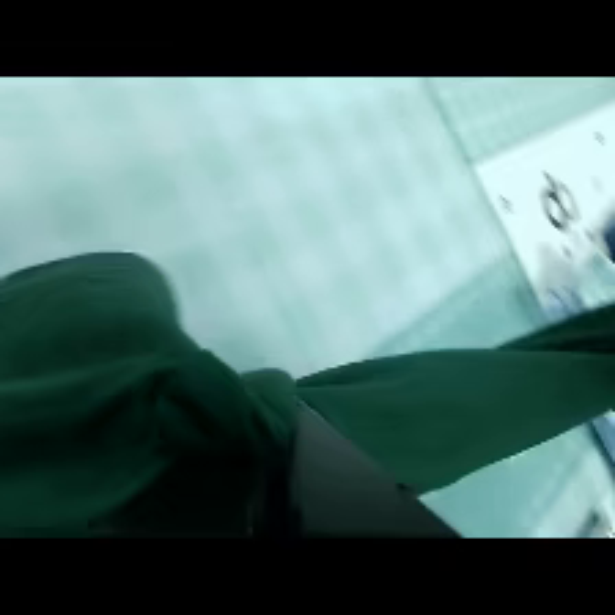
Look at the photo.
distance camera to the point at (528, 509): 721 millimeters
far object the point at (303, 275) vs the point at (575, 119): the point at (575, 119)
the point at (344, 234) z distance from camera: 661 millimeters
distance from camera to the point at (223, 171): 591 millimeters
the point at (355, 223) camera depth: 675 millimeters
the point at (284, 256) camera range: 601 millimeters
